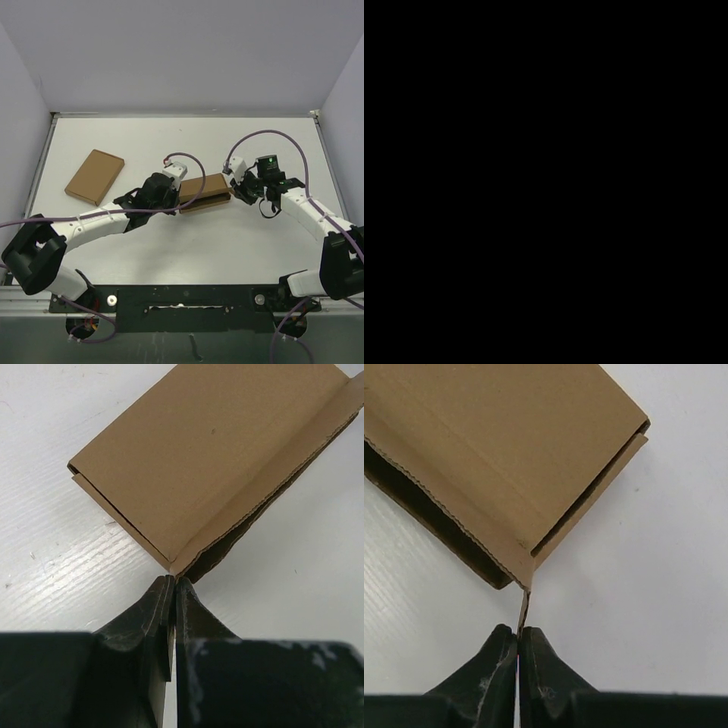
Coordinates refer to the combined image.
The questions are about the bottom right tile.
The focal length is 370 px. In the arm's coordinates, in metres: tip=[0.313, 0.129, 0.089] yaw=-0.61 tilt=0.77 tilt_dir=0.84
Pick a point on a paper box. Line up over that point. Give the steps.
Paper box: pixel (480, 449)
Spot straight below the gripper: (504, 603)
Error right in the image ≈ -0.015 m
Error up in the image ≈ 0.082 m
Image right, in the arm's axes = (cos(yaw), sin(yaw)) = (cos(-0.61), sin(-0.61)) = (0.820, -0.573)
Image up, in the arm's axes = (-sin(yaw), cos(yaw)) = (0.573, 0.820)
Move = error right · image right + error up · image up = -0.015 · (0.820, -0.573) + 0.082 · (0.573, 0.820) = (0.035, 0.076) m
New position = tip + move = (0.313, 0.129) + (0.035, 0.076) = (0.348, 0.205) m
Distance to move = √(0.035² + 0.076²) = 0.084 m
Lined up already (within 0.02 m)? 0.084 ≥ 0.02, so no
